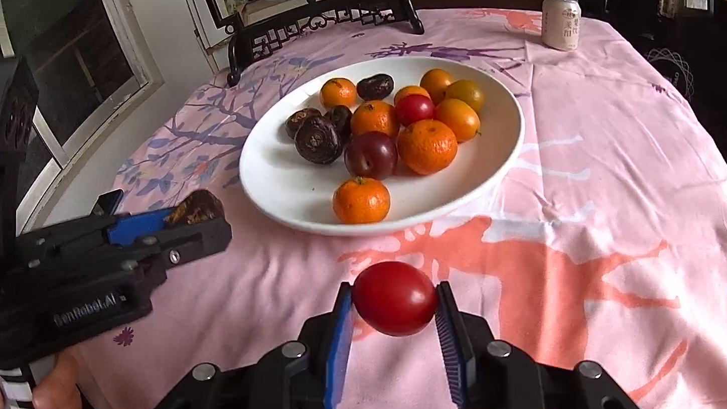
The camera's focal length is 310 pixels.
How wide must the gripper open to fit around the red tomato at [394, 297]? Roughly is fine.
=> 3 cm
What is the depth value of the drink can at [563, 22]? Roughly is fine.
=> 36 cm
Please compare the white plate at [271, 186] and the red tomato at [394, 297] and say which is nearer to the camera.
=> The red tomato
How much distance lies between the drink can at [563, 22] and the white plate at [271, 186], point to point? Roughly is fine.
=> 46 cm
